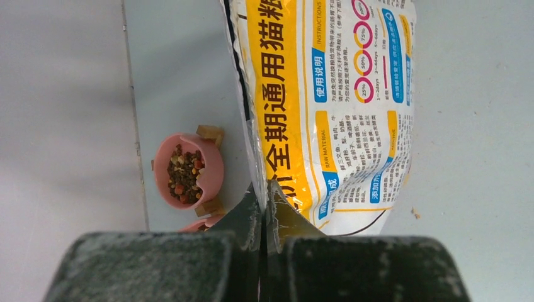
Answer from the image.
<question>Can you see if the pink bowl @ (193, 143) is left of the fingertips? Answer yes or no.</question>
<answer>yes</answer>
<question>Depth reading at the pink bowl @ (193, 143), in mm?</question>
<answer>414 millimetres</answer>
